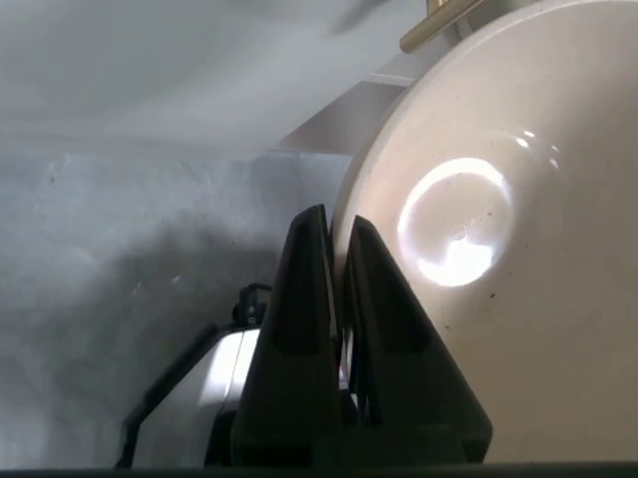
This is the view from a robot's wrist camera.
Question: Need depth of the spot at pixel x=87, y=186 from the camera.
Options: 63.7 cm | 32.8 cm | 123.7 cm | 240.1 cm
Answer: 63.7 cm

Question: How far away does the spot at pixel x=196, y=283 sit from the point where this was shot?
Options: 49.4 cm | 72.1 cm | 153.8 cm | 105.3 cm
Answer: 72.1 cm

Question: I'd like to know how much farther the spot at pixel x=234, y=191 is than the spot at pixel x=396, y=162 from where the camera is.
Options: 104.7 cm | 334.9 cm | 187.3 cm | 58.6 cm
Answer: 58.6 cm

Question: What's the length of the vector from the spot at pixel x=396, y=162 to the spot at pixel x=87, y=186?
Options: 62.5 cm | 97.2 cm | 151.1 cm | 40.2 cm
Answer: 62.5 cm

